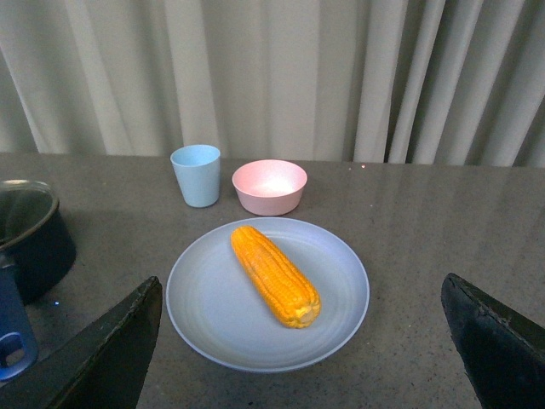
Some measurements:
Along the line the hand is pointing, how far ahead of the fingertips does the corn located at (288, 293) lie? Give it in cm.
Around 17.6 centimetres forward.
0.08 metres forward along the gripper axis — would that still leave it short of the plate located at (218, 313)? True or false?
True.
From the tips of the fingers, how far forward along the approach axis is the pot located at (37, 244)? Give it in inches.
Estimated 9.2 inches.
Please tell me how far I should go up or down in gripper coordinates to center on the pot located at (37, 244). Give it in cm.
Go 15.8 centimetres down.
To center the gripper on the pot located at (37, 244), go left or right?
Left!
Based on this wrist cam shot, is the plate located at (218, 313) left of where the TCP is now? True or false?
True.
